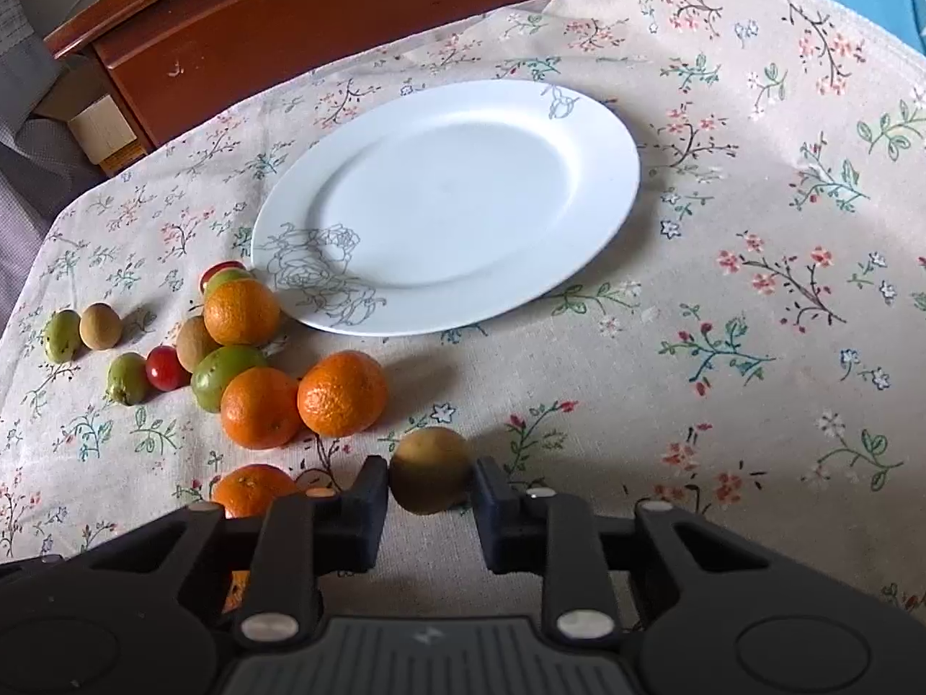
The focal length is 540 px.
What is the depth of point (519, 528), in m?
0.10
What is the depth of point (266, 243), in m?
0.28
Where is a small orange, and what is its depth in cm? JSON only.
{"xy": [243, 312], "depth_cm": 21.8}
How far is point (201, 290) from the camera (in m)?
0.28
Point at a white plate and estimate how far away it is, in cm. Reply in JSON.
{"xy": [455, 202], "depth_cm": 26.7}
